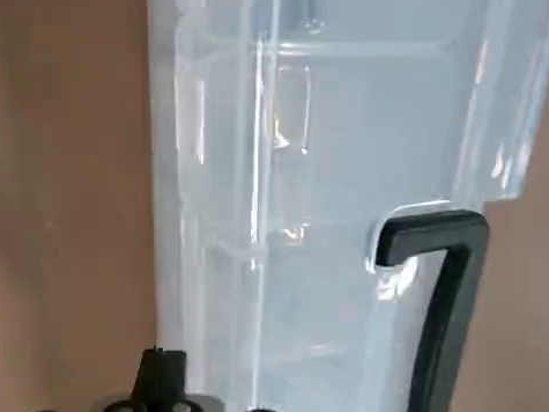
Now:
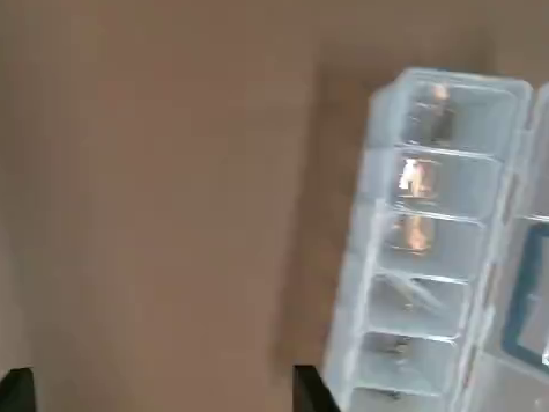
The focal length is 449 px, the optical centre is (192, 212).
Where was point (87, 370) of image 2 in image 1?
out of view
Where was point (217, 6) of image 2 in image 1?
out of view
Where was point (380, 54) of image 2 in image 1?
out of view
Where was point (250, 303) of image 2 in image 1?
out of view
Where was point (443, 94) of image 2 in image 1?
out of view
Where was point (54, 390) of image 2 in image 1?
out of view
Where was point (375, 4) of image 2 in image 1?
out of view
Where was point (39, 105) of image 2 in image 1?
out of view
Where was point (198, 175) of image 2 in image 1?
out of view
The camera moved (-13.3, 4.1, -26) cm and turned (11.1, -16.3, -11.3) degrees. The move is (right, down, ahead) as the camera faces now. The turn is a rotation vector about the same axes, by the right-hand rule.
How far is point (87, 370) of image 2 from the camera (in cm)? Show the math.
In image 1: out of view, so can't triangulate
Depth by eye ~ 54.5 cm
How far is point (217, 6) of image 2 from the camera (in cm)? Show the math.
In image 1: out of view, so can't triangulate
Depth by eye ~ 47.1 cm
